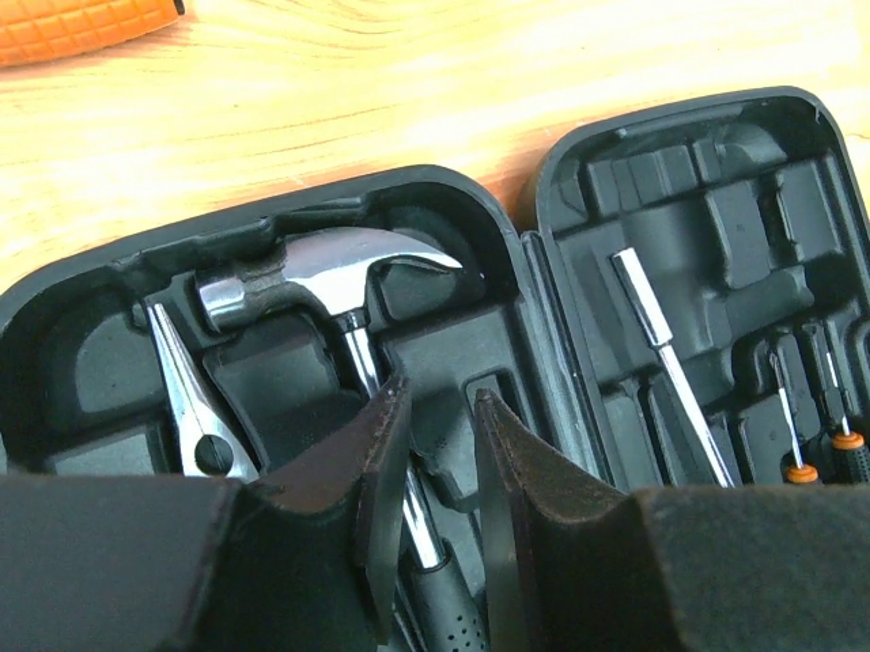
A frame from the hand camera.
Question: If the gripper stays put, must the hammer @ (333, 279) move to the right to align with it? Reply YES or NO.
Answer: YES

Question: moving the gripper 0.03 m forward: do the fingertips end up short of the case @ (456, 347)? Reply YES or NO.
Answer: NO

